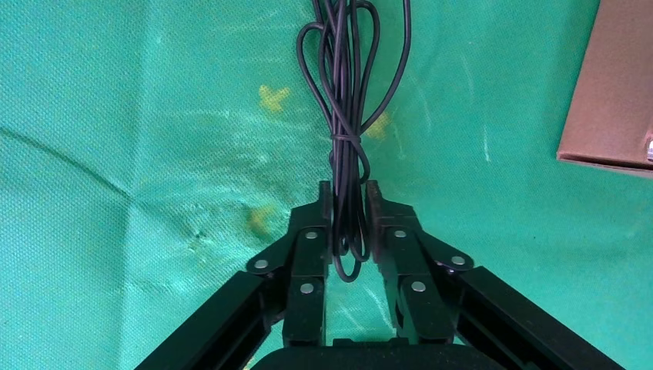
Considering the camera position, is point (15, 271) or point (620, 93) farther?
point (620, 93)

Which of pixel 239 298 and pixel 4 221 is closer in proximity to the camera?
pixel 239 298

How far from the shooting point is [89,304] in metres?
0.15

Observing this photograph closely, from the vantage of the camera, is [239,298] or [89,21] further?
[89,21]

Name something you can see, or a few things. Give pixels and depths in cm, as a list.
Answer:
- box (608, 93): 18.8 cm

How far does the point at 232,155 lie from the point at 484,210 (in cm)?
15.1

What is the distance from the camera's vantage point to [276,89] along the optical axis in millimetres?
154

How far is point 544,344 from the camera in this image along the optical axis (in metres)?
0.07

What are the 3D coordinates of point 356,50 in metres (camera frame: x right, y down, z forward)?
(0.013, -0.063, 0.153)

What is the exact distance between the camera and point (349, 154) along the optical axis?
0.461ft

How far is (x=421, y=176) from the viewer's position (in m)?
0.19

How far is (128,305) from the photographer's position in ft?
0.52

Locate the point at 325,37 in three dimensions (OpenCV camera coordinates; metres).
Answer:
(-0.001, -0.066, 0.147)

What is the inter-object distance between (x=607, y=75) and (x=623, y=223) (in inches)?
4.64

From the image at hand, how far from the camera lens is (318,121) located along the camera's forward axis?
163 millimetres

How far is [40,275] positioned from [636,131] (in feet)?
0.98

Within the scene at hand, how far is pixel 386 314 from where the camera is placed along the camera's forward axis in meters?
0.20

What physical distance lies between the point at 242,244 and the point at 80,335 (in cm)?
8.4
